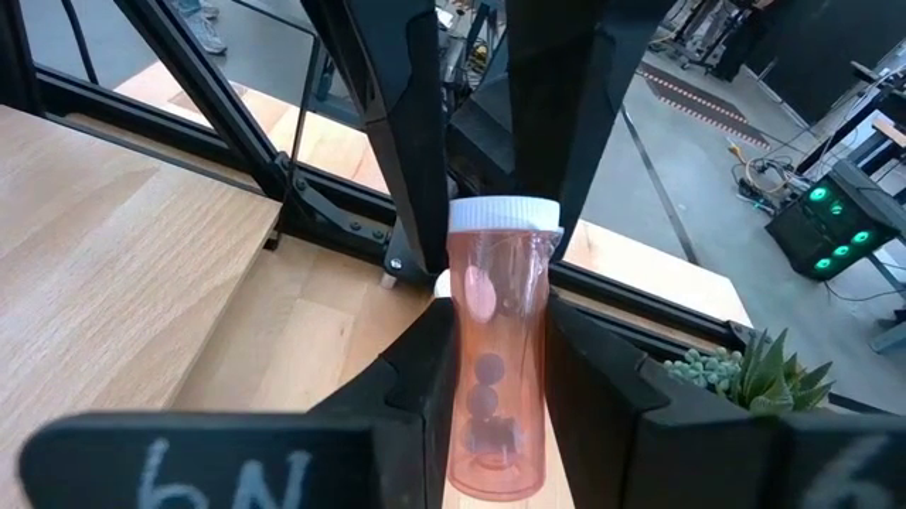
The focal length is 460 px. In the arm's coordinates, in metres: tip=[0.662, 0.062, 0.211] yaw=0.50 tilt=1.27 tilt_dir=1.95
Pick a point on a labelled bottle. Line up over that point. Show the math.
Labelled bottle: at (504, 226)
Going straight down, the gripper lands at: (497, 329)
Offset right in the image ≈ -0.011 m
Offset up in the image ≈ -0.001 m
Image right, in the arm's axes = (cos(yaw), sin(yaw)) = (cos(0.50), sin(0.50)) = (0.878, 0.479)
Image up, in the arm's axes = (-sin(yaw), cos(yaw)) = (-0.479, 0.878)
Move = offset right · image right + offset up · image up = -0.011 · (0.878, 0.479) + (-0.001) · (-0.479, 0.878) = (-0.009, -0.006) m
Goal = tip + move = (0.662, 0.062) + (-0.009, -0.006) = (0.653, 0.056) m
Distance to move = √((-0.009)² + (-0.006)²) = 0.011 m
Lined up before moving (within 0.02 m)? 0.011 < 0.02, so yes
